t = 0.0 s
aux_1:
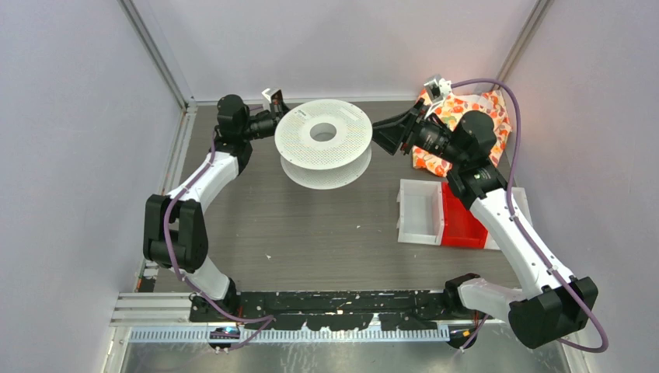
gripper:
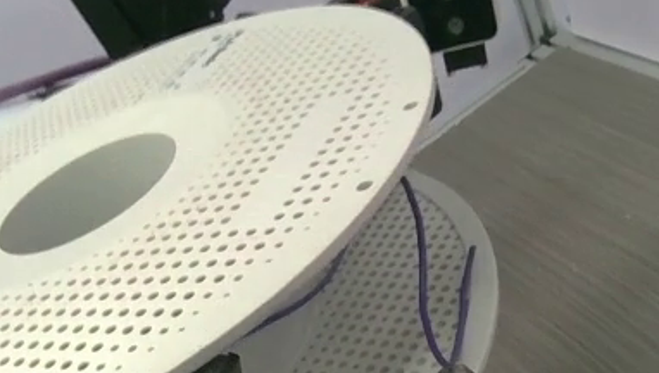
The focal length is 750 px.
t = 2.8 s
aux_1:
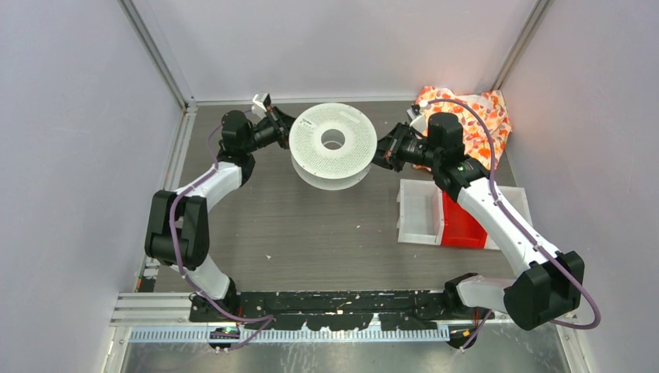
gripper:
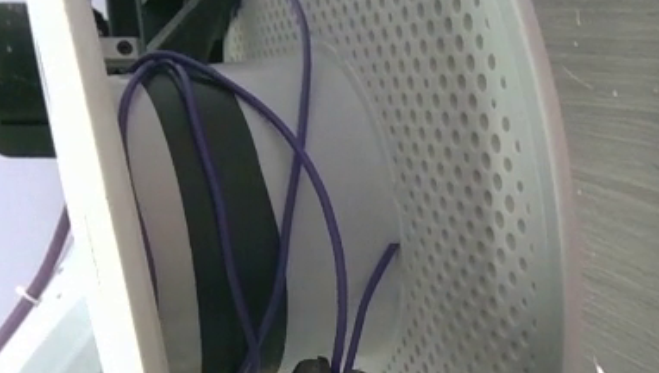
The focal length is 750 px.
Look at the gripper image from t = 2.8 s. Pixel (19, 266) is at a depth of 747mm.
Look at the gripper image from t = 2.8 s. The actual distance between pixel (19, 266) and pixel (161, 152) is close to 644mm.
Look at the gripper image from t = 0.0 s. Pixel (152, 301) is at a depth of 144mm.
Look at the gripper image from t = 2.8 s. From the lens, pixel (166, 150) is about 169mm away.
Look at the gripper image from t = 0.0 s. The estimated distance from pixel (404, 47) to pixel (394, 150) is 47mm.
